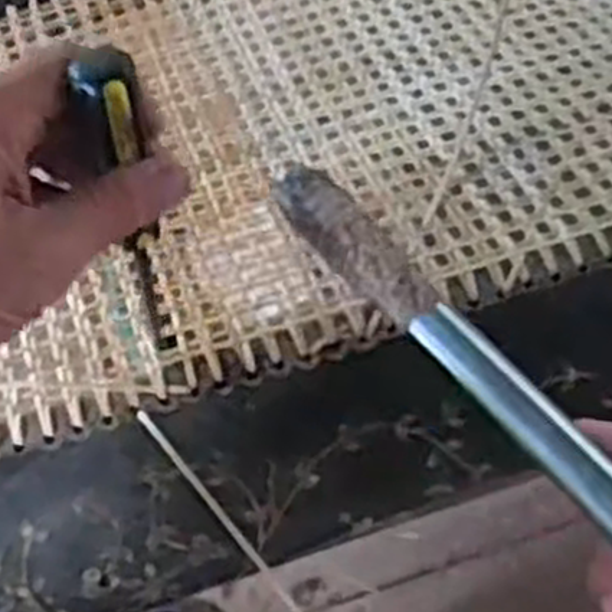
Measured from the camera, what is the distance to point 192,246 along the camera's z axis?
52.7 cm

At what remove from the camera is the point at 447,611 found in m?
1.304

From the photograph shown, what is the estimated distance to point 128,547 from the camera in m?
0.474

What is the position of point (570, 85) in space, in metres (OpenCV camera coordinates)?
(0.132, -0.111, 0.585)

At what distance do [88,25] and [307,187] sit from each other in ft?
0.811

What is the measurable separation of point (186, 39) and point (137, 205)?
26.8 centimetres

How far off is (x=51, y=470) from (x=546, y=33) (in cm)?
34.9

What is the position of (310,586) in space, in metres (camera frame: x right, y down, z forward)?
(0.003, 0.307, 1.281)

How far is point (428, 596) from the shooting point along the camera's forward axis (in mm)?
1310

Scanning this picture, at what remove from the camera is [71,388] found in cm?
48.1

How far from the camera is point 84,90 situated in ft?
1.175

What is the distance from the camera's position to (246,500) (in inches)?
18.86

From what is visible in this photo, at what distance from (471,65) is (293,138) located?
0.106 metres

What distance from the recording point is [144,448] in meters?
0.473

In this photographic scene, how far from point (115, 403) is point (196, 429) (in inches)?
1.40

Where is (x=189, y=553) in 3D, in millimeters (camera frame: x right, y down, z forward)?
(-49, 103, 480)

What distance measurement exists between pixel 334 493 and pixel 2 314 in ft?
0.631

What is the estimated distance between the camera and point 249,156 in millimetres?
564
